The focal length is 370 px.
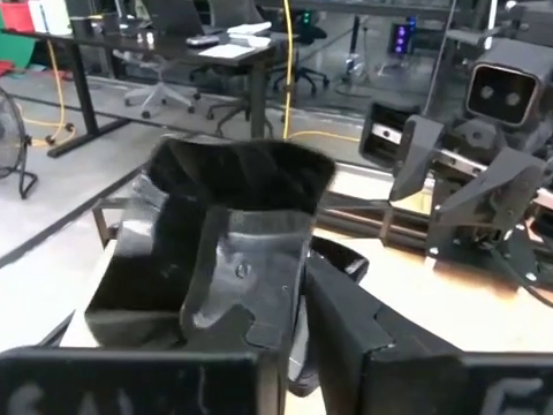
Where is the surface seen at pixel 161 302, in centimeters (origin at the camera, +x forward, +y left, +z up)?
(14.0, 4.4, -3.6)

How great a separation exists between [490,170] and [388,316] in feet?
0.749

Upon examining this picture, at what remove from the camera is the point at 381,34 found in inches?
149.75

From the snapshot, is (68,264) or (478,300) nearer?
(478,300)

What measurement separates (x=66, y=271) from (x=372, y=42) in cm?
350.7

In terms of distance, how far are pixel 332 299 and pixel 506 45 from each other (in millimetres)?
276

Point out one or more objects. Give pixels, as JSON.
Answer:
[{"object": "plate", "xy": [227, 219]}]

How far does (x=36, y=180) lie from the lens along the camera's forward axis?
250.6cm

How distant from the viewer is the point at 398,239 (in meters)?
0.496

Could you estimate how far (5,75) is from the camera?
449.3 cm

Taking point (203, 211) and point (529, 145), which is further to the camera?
point (529, 145)

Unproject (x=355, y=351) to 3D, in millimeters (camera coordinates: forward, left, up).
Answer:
(62, -13, -24)

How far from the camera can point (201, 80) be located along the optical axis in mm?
3803

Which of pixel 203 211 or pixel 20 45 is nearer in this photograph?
pixel 203 211

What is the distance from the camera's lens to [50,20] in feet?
7.665

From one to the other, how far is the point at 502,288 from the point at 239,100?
342.5 cm

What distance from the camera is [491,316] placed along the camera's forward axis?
1.334 ft

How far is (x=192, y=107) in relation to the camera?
11.922ft
